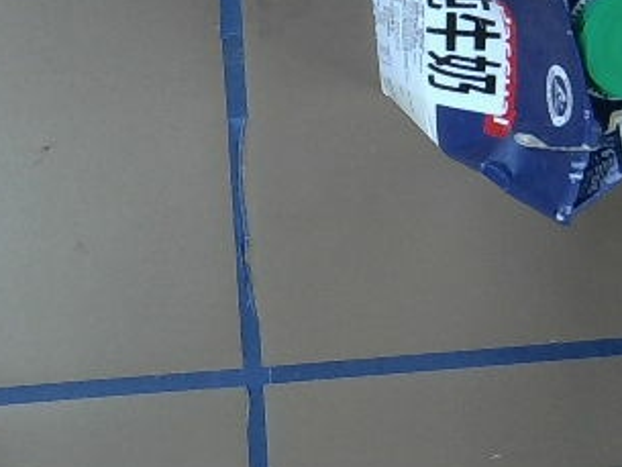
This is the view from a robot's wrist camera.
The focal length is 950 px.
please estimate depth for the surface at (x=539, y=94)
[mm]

I'd say 287mm.

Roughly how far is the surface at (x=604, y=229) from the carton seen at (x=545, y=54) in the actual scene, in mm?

approx 233mm

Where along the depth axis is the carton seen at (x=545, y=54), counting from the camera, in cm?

Its depth is about 27.5cm.

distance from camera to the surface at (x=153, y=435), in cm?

Somewhere near 50.1cm.

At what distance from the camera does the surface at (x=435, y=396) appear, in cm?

Its depth is about 51.0cm.

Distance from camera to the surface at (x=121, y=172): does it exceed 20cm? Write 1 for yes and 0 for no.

1

